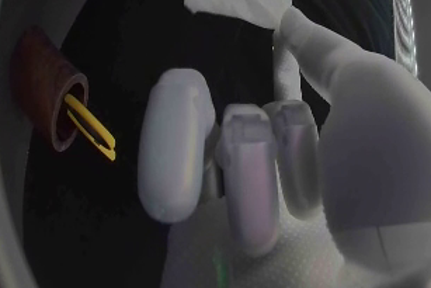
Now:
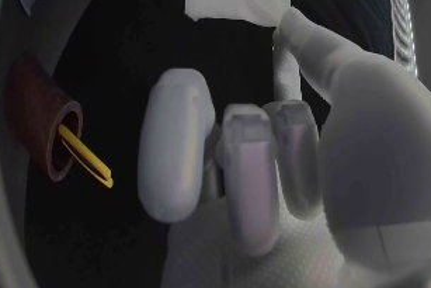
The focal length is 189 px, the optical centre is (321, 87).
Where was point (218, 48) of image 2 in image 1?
[220, 37]
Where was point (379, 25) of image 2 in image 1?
[380, 21]
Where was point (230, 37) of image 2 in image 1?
[233, 27]
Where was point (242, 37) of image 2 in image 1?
[244, 27]
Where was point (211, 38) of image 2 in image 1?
[214, 27]
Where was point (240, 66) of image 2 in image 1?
[242, 56]
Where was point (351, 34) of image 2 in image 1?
[352, 29]
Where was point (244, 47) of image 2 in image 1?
[247, 37]
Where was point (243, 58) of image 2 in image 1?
[245, 48]
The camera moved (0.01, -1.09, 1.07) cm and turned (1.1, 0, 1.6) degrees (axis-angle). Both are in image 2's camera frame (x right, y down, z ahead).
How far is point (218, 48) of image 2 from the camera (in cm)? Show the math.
Same point in image 1: (220, 37)
Lens distortion: too large to triangulate
Depth by eye ≈ 61.4 cm
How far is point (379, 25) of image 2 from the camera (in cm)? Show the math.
Same point in image 1: (380, 21)
Lens distortion: too large to triangulate
Depth by eye ≈ 170.4 cm
